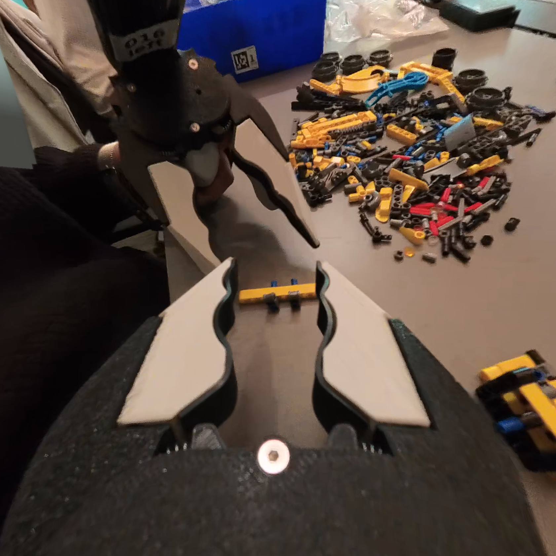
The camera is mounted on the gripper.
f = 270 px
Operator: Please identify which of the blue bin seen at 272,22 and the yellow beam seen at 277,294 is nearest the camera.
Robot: The yellow beam
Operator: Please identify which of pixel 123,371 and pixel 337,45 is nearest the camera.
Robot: Pixel 123,371
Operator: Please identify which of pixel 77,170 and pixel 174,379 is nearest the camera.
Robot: Pixel 174,379
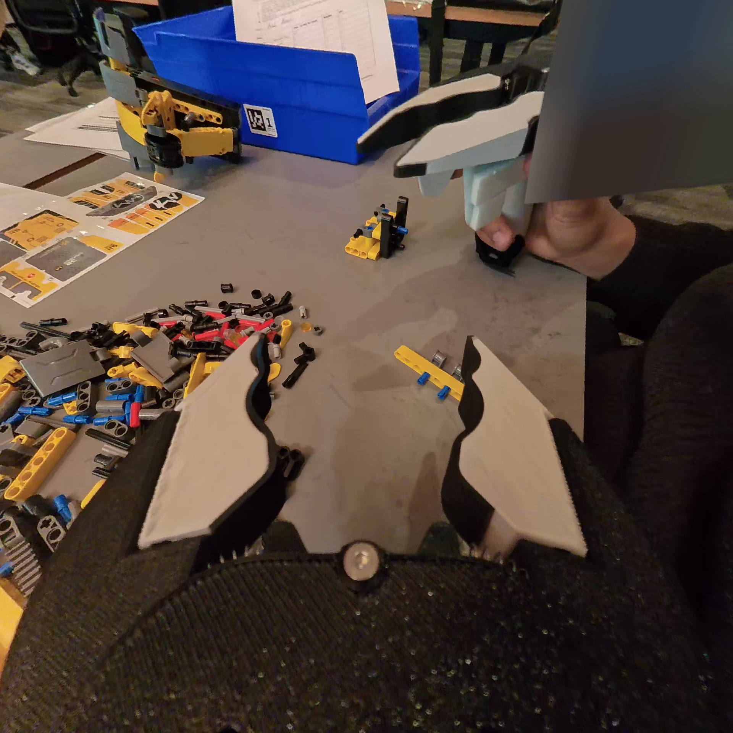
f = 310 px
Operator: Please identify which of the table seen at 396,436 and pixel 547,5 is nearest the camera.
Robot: The table seen at 396,436
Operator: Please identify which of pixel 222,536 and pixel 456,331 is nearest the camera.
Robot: Pixel 222,536
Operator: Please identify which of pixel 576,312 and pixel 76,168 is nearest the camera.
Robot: Pixel 576,312
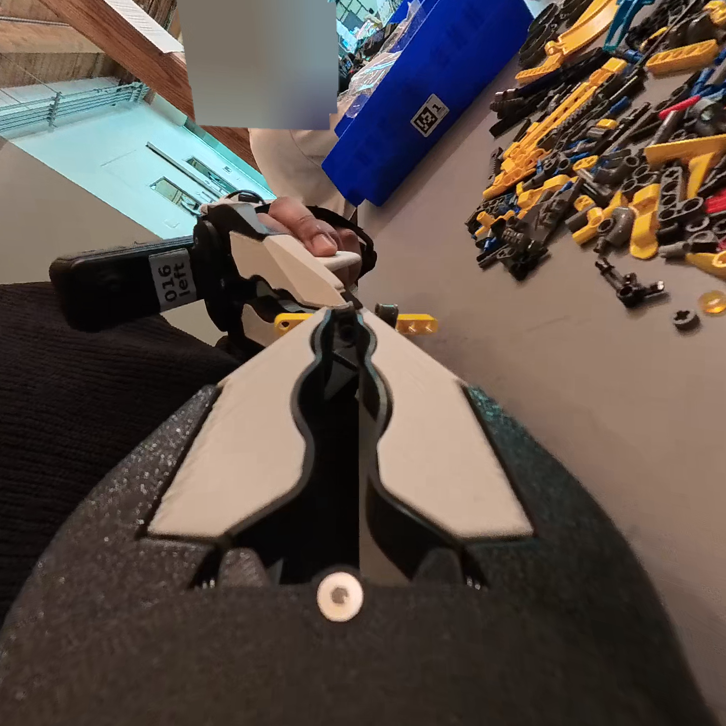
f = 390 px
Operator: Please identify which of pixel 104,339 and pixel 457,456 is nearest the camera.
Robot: Pixel 457,456
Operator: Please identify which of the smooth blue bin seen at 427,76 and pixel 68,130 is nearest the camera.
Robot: The smooth blue bin seen at 427,76
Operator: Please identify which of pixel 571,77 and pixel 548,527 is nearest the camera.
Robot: Pixel 548,527
